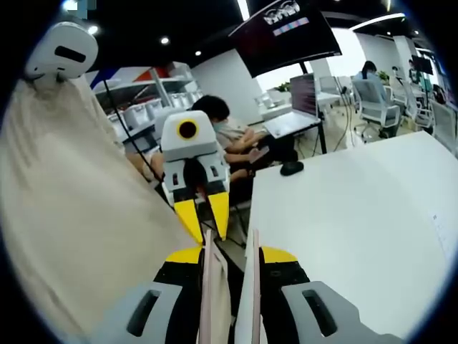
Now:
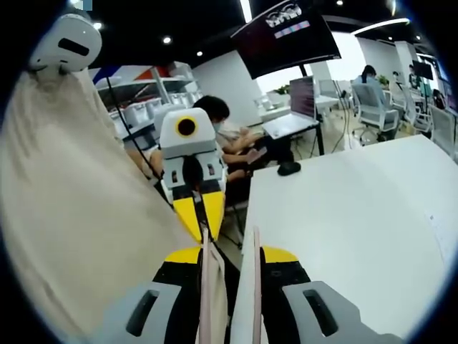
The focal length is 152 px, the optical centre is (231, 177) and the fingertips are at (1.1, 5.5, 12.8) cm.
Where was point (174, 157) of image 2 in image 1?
[176, 160]
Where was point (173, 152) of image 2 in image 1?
[174, 155]
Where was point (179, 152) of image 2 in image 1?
[181, 155]
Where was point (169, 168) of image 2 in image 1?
[170, 170]
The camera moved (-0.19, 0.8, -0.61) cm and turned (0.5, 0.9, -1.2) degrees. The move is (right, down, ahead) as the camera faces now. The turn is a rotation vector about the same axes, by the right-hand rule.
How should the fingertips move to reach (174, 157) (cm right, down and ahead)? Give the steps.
Same point in image 1: (176, 160)
Lens distortion: small
With the camera's turn undone = (176, 160) rotated by (-0.5, -0.9, 1.2) degrees = (174, 160)
Parallax in y = 160 - 157 = 3 px, too small to triangulate
Depth by eye ~ 19.0 cm
Right of the camera ~ -7.4 cm
Down from the camera ~ -2.7 cm
From the fingertips = (right, down, depth) - fingertips = (-7.4, -2.7, 19.0) - (1.1, 5.5, 12.8) = (-8.5, -8.2, 6.2) cm
Would closing now pinch that exact spot? no
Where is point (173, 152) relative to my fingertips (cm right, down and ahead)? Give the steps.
Same point in image 1: (174, 155)
Lens distortion: small
With the camera's turn undone = (174, 155) rotated by (-0.5, -0.9, 1.2) degrees = (172, 155)
Parallax in y = 155 - 152 = 3 px, too small to triangulate
Depth by eye ~ 18.3 cm
Right of the camera ~ -7.4 cm
Down from the camera ~ -3.2 cm
From the fingertips = (right, down, depth) - fingertips = (-7.4, -3.2, 18.3) - (1.1, 5.5, 12.8) = (-8.5, -8.7, 5.5) cm
Would closing now pinch that exact spot? no
